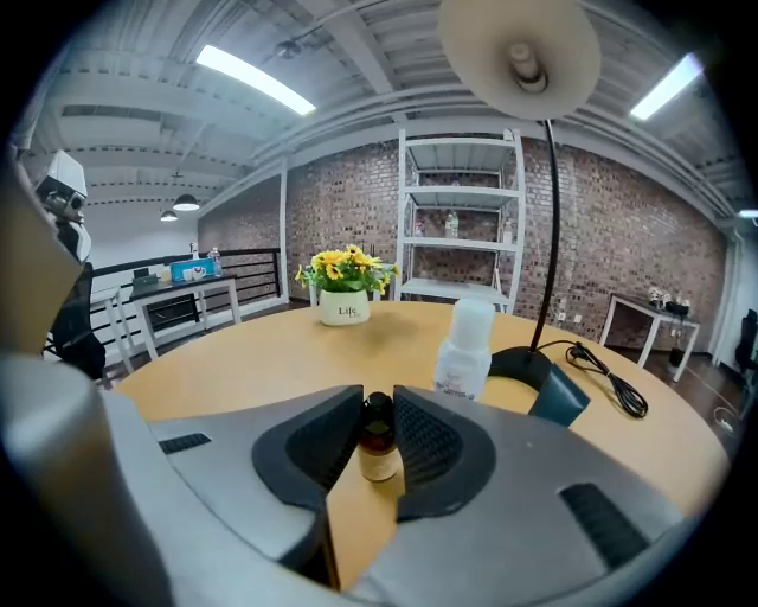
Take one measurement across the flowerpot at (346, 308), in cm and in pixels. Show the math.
Real size ≈ 11.9 cm
Edges: (319, 308), (368, 308)
Apparent size = 368 − 319 = 49 px
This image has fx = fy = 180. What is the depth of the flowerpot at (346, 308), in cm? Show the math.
Distance = focal length × real size / apparent size = 180 × 11.9 / 49 = 43.7 cm
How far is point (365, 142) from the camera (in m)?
2.013
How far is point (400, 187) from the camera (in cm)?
137.5
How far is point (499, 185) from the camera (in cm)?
154.0
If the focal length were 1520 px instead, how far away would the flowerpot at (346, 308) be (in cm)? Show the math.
Distance = focal length × real size / apparent size = 1520 × 11.9 / 49 = 369.1 cm
